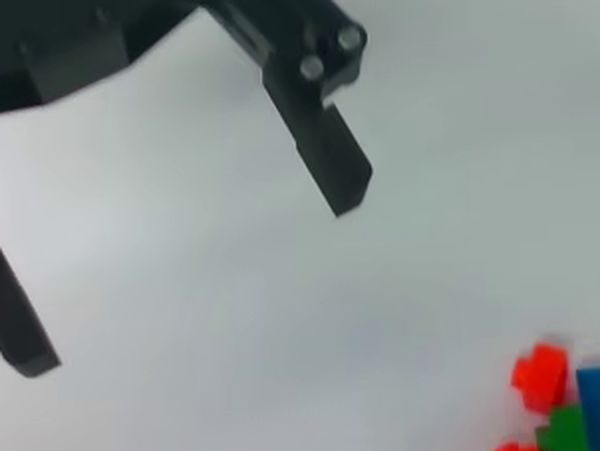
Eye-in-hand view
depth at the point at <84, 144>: 42.9 centimeters
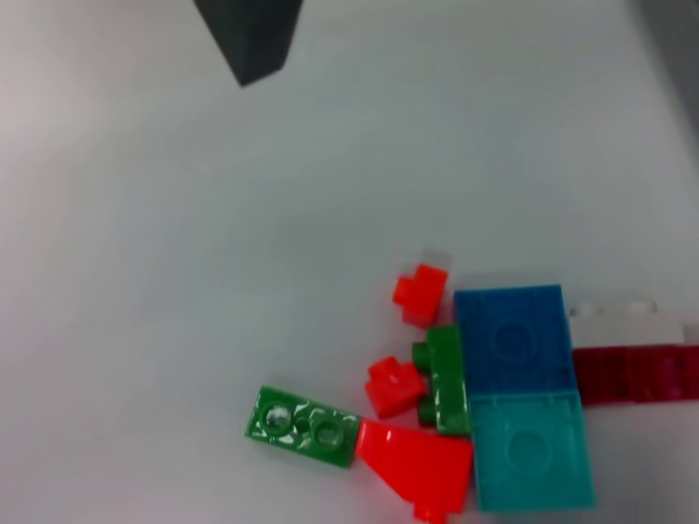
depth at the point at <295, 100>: 23.3 centimeters
